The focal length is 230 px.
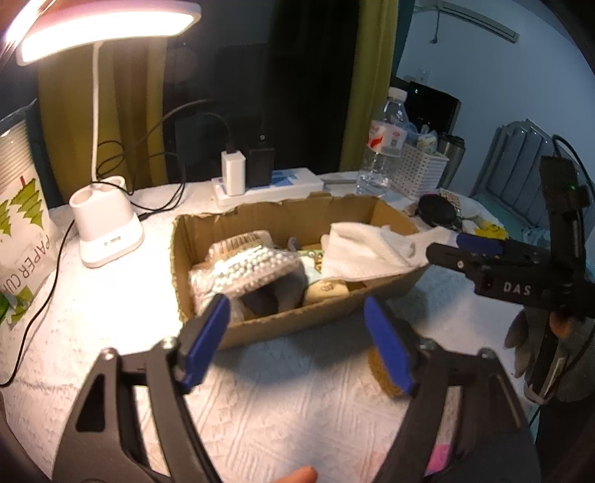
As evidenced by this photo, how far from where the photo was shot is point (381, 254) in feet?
0.74

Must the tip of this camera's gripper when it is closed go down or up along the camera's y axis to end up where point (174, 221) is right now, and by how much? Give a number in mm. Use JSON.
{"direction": "up", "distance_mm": 52}

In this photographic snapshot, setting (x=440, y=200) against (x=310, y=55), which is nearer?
(x=440, y=200)

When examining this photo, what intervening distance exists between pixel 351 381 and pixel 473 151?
7.110ft

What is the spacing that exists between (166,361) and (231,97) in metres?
0.79

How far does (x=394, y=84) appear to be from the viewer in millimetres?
1232

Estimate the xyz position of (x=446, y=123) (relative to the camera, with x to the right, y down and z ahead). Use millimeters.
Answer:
(1161, -896, 1304)

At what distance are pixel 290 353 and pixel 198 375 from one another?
13.6 centimetres

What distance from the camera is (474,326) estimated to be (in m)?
0.22

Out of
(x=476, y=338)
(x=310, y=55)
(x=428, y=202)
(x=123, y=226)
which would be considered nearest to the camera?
(x=476, y=338)

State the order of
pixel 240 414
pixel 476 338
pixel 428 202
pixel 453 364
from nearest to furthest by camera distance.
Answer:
pixel 453 364, pixel 240 414, pixel 476 338, pixel 428 202

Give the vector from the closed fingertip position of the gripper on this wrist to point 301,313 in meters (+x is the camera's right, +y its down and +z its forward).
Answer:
(0.004, 0.017, 0.025)

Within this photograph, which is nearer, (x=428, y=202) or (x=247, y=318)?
(x=247, y=318)

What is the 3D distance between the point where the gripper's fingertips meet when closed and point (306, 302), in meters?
0.09

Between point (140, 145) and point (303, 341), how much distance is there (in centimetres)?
49.8

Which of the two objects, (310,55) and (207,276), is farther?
(310,55)

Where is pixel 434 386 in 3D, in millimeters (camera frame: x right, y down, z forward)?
(44, 46, 51)

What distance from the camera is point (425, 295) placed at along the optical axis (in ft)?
0.86

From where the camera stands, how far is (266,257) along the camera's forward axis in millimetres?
177

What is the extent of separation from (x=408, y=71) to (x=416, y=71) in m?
0.08

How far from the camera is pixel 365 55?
67.2cm

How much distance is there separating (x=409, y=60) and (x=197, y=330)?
7.564 feet

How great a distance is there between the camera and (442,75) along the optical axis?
1.27 meters

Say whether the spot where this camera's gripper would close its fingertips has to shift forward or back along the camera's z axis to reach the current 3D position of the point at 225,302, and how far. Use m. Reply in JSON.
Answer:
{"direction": "back", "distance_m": 0.024}

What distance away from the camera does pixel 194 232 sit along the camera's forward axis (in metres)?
0.22

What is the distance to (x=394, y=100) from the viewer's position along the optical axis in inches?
11.97

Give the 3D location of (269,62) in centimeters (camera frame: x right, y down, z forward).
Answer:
(-9.4, -63.1, 62.8)
